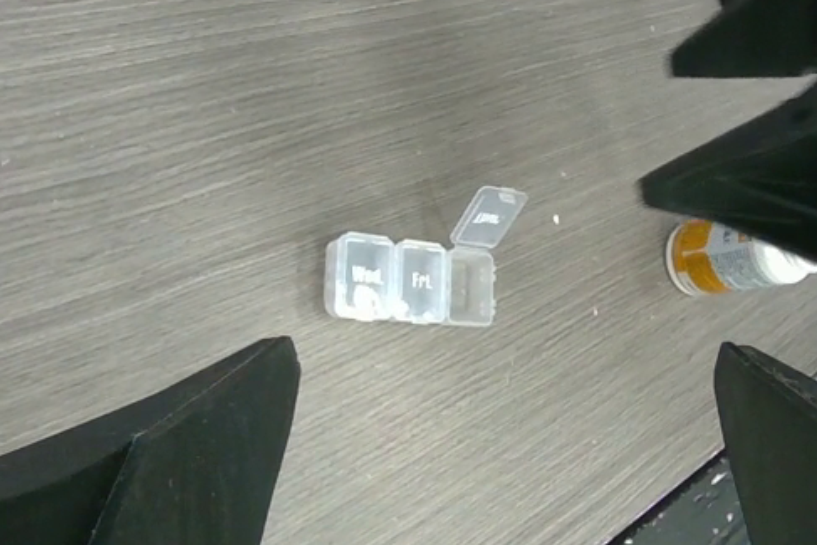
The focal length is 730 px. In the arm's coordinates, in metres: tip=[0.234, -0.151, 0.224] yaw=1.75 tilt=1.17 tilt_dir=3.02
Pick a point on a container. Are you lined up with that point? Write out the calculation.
Container: at (410, 280)
Going straight down, the gripper lands at: (235, 383)
Error right in the picture ≈ 0.073 m
Error up in the picture ≈ 0.050 m
Picture right, in the arm's axes = (cos(yaw), sin(yaw)) = (cos(1.75), sin(1.75)) = (-0.178, 0.984)
Picture up, in the arm's axes = (-sin(yaw), cos(yaw)) = (-0.984, -0.178)
Move = error right · picture right + error up · picture up = 0.073 · (-0.178, 0.984) + 0.050 · (-0.984, -0.178) = (-0.062, 0.063) m
New position = tip + move = (0.234, -0.151) + (-0.062, 0.063) = (0.172, -0.088) m
Distance to move = √((-0.062)² + 0.063²) = 0.088 m
Lined up (within 0.02 m)? 0.088 ≥ 0.02, so no
